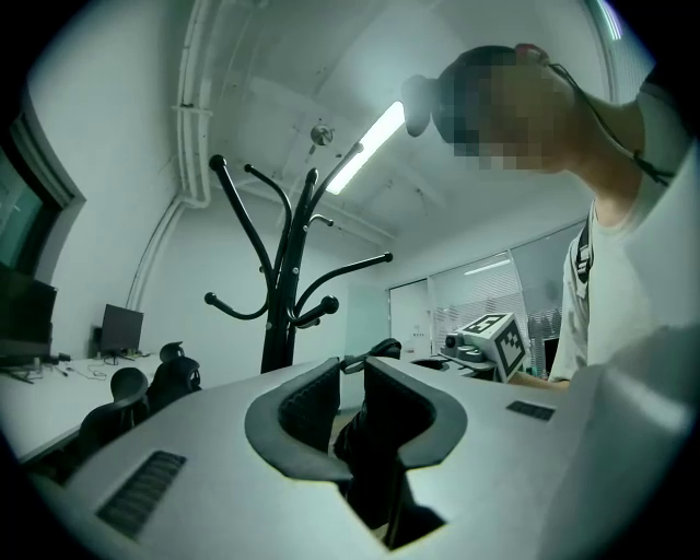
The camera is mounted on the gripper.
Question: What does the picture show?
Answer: A fisheye view past a gripper's black-lined jaws shows a black coat stand in an office, with a person in a cap and white top on the right.

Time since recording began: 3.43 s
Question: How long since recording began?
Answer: 3.43 s

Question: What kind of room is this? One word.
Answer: Office

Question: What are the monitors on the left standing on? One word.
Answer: Desk

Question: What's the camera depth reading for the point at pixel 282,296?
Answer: ~0.3 metres

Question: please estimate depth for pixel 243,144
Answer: ~1.8 metres

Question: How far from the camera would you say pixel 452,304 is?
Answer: ~2.3 metres

